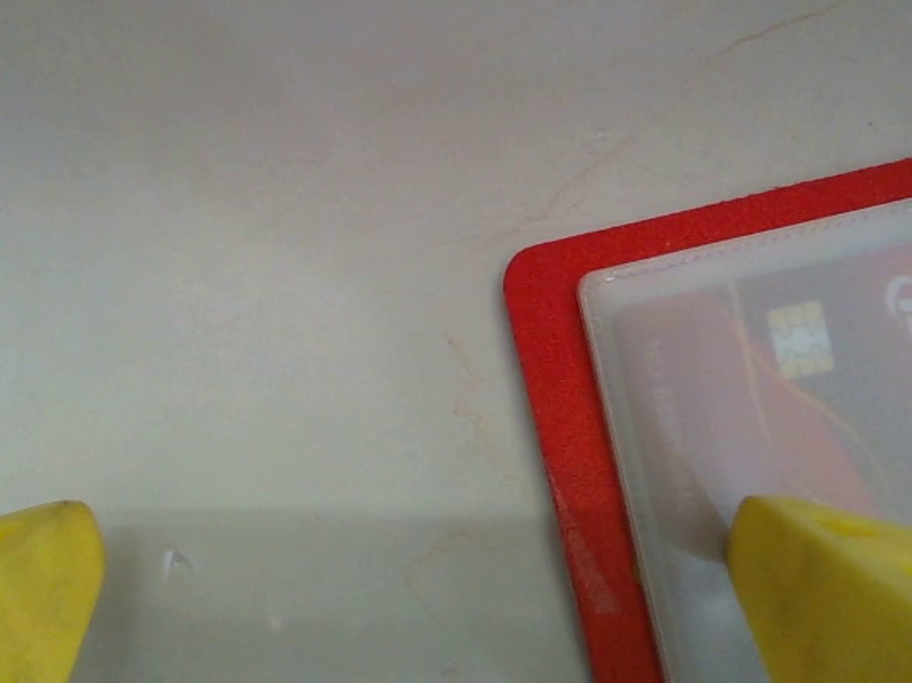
Input: Please say if the card holder @ (x=553, y=428) is on the left or right of the tool.
A) left
B) right
Output: B
Input: Tell me the up/down offset of the card holder @ (x=553, y=428) relative to the end effector's line of sight in the wrist image. Answer in inches.
Output: up: 0.4 in
Input: Is the card holder @ (x=553, y=428) beyond where the jaws end up after a 1 in advance along their pointing direction?
A) No
B) Yes
Output: A
